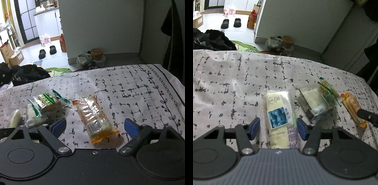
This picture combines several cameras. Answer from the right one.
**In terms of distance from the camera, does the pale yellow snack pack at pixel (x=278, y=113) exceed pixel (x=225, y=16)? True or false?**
false

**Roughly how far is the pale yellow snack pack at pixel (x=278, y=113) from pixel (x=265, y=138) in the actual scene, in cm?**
approx. 4.4cm

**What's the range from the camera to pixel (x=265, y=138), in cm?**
approx. 14.7cm

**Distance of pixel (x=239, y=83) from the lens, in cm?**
approx. 18.8cm

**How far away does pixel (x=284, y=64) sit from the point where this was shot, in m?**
approx. 0.255m

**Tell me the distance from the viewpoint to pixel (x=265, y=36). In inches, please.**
approx. 41.9in

